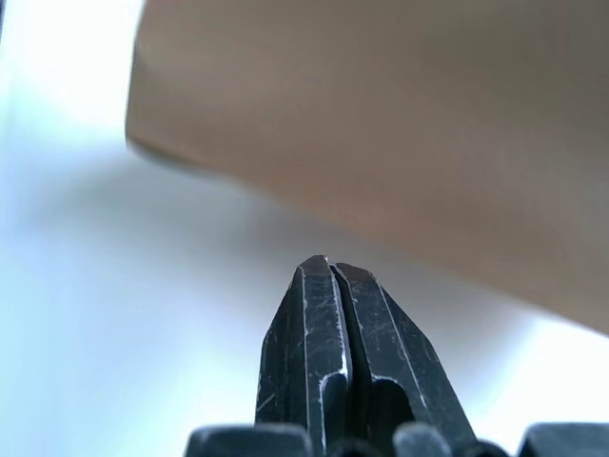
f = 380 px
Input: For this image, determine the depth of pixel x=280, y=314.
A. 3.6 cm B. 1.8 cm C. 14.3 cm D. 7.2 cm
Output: D.
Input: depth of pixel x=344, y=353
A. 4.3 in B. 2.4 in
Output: B.
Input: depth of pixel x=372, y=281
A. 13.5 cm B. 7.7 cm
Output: B.
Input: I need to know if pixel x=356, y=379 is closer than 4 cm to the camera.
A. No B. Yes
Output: A.
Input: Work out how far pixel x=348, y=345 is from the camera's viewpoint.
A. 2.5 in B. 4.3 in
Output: A.
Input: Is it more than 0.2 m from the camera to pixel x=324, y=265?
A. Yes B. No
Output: B.
